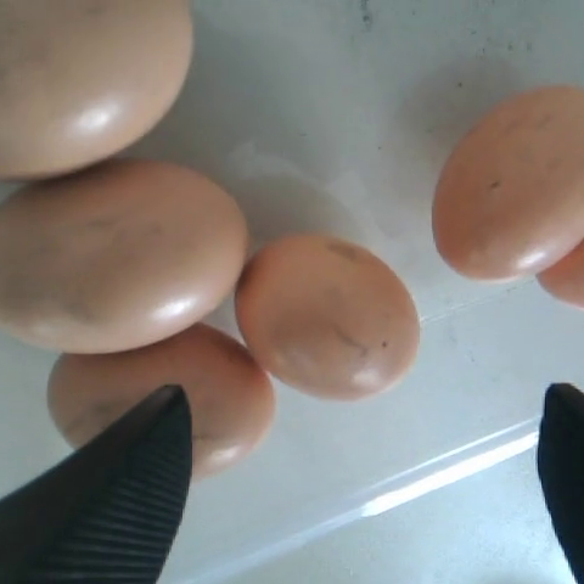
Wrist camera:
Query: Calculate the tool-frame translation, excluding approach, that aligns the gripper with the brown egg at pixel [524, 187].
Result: 3.9 centimeters to the right, then 3.7 centimeters up
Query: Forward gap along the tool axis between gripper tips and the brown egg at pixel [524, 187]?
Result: 4.7 centimeters
